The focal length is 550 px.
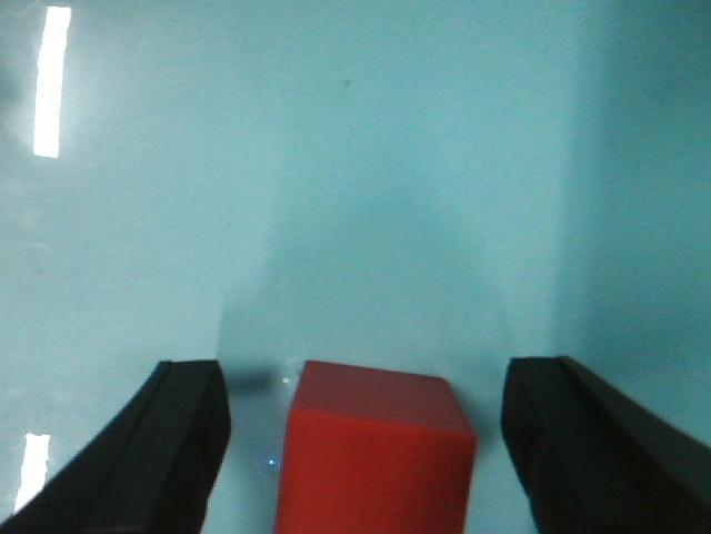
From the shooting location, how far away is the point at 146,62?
142 millimetres

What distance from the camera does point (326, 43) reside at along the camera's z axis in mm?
143

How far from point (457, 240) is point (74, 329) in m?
0.10

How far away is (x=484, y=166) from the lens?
0.473 ft

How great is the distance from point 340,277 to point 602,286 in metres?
0.07

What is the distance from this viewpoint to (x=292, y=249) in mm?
144

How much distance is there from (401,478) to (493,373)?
0.05m

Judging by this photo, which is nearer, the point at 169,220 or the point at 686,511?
the point at 686,511

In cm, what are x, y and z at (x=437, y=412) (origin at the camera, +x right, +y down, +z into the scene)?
(1.7, 3.4, 11.6)

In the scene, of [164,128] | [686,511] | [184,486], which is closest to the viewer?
[686,511]

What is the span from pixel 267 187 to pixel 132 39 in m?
0.05

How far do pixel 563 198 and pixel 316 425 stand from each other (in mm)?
87

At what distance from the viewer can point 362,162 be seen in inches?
5.66

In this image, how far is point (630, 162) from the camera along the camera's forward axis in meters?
0.14

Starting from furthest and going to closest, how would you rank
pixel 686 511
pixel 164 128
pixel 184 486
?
pixel 164 128
pixel 184 486
pixel 686 511

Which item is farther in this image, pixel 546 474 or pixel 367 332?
pixel 367 332

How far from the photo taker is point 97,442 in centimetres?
8.6

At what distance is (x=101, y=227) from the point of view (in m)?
0.14

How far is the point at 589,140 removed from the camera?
144mm

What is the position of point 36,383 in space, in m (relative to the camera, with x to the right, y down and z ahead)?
(-0.083, 0.035, 0.144)

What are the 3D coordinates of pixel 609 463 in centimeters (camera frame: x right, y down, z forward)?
(3.8, 3.2, 8.4)

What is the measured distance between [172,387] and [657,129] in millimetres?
133
